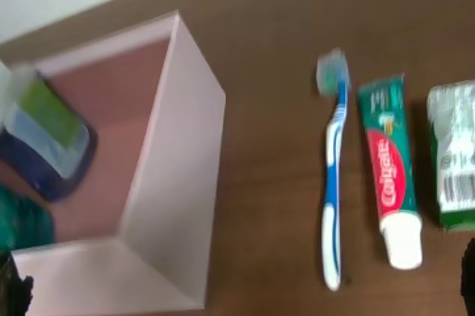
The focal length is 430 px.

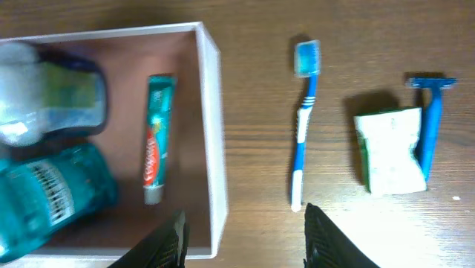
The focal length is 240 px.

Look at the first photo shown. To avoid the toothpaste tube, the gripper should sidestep left.
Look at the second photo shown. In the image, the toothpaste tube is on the left.
